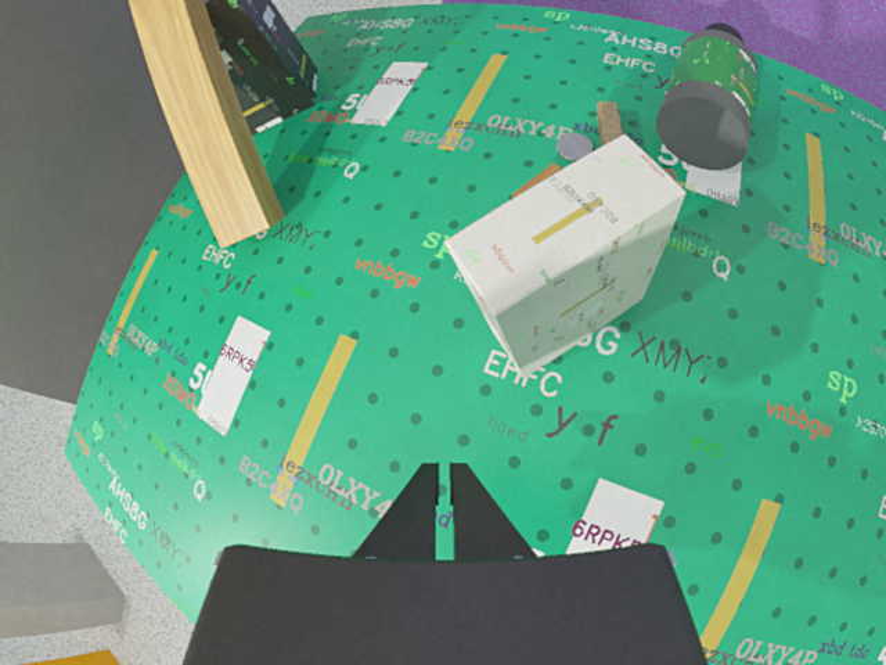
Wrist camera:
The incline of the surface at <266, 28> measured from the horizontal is 90 degrees.
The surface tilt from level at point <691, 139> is 90 degrees.
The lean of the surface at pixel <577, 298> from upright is 0 degrees.
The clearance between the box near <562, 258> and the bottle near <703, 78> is 79 mm.
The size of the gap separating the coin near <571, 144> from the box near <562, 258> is 63 mm.
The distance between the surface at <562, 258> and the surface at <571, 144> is 149 mm.
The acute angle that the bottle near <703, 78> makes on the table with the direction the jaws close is 60 degrees.
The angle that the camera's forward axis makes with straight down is 23 degrees.
